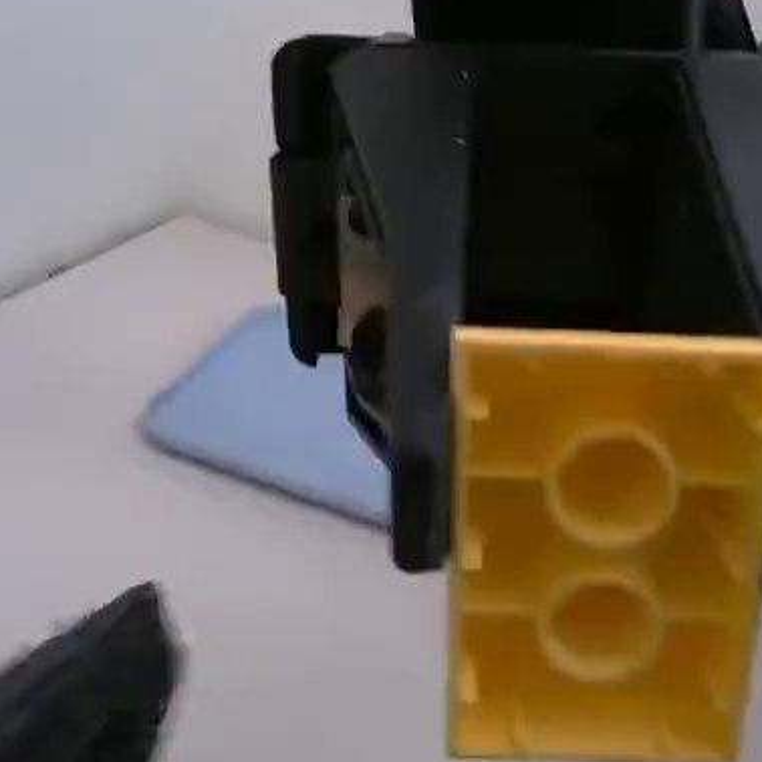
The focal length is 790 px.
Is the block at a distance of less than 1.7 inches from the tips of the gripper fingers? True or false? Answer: True
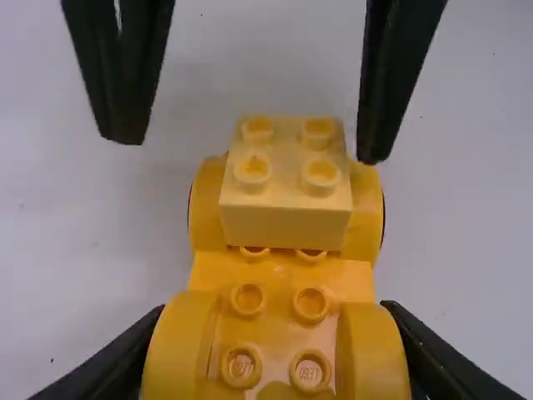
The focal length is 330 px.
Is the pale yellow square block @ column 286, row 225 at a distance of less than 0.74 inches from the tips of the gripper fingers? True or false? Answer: False
